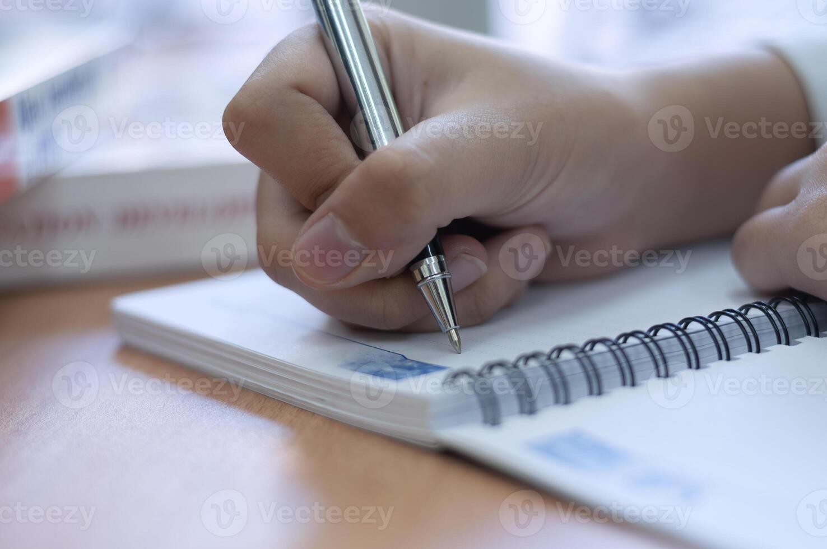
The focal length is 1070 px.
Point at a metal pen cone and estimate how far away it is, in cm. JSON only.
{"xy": [441, 302], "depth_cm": 25.3}
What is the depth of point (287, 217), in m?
0.282
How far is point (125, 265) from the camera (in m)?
0.375
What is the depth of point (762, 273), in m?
0.275
